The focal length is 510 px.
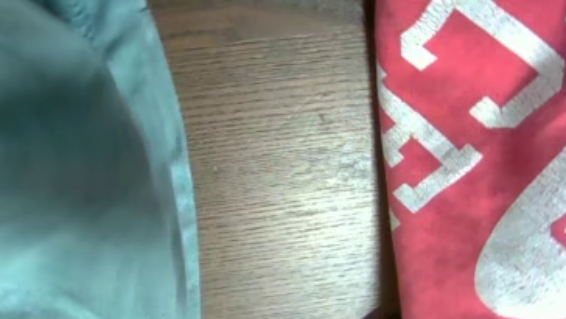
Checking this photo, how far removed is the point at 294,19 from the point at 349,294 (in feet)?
0.42

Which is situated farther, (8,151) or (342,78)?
(342,78)

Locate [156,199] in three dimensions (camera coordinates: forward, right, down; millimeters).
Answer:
(174, -45, 14)

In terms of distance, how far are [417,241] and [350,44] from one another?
0.08 m

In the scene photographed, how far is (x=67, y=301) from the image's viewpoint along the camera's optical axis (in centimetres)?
18.5

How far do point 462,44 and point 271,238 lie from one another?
99 mm

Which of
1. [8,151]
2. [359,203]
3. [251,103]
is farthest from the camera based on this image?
[359,203]

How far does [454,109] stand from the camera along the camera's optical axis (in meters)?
0.18

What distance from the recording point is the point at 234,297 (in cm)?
21.6

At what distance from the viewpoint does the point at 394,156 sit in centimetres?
19.0

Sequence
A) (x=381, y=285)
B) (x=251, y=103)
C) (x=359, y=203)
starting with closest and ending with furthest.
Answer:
1. (x=251, y=103)
2. (x=359, y=203)
3. (x=381, y=285)

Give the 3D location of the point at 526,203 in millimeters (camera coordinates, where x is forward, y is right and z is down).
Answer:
(179, 80, 15)

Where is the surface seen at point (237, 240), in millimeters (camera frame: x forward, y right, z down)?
(202, -19, 33)

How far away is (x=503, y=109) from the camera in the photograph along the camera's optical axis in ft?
0.57

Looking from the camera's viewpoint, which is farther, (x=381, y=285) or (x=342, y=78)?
(x=381, y=285)

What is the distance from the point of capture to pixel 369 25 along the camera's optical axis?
0.17 m

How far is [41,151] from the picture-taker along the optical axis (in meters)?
0.15

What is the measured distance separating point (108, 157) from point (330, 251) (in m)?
0.10

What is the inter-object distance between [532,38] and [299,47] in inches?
2.72

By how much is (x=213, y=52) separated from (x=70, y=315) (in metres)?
0.12

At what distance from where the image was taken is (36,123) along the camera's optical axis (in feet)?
0.49

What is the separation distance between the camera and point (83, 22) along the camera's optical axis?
14.1cm

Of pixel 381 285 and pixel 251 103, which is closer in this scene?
pixel 251 103
